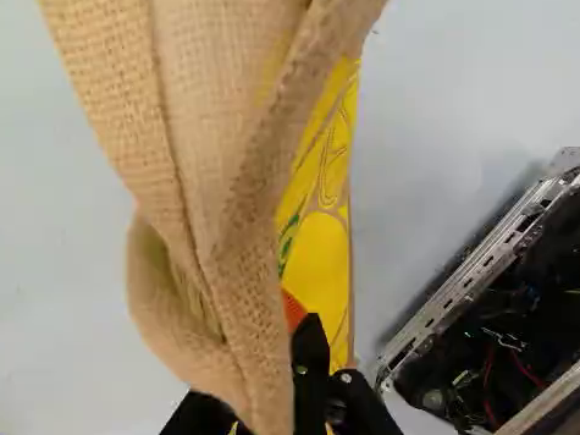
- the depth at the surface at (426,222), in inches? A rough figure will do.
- 22 inches
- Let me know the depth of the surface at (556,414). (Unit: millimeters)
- 292 millimeters
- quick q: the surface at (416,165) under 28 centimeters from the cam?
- No
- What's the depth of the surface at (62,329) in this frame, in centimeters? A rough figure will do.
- 60 centimeters
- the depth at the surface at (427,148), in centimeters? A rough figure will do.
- 54 centimeters
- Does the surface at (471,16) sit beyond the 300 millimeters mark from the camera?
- Yes
